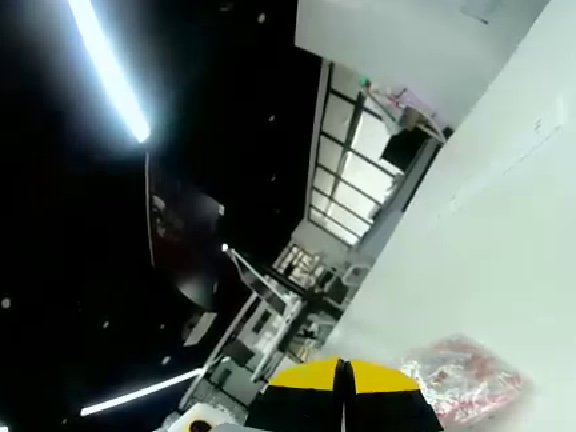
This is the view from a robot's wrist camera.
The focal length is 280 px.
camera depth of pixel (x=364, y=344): 368 mm
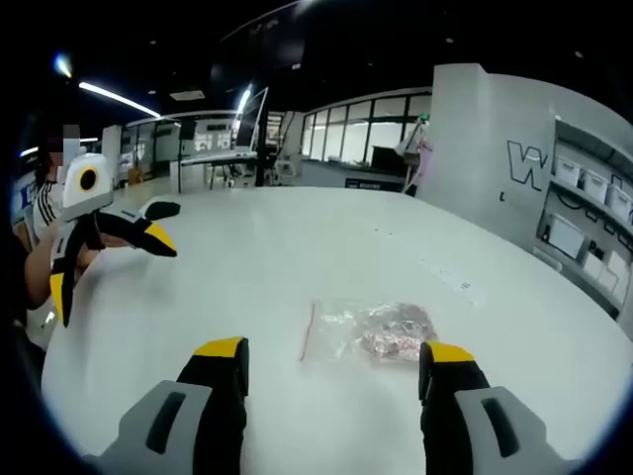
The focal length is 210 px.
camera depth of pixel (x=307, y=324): 196 mm
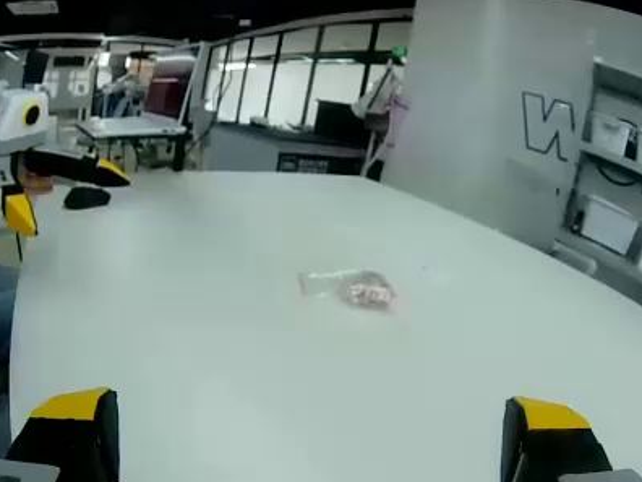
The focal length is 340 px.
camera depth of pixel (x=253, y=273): 458 mm
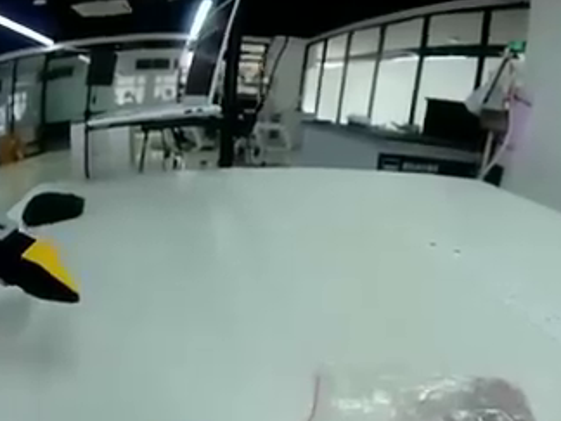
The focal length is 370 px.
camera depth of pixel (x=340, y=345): 233 mm
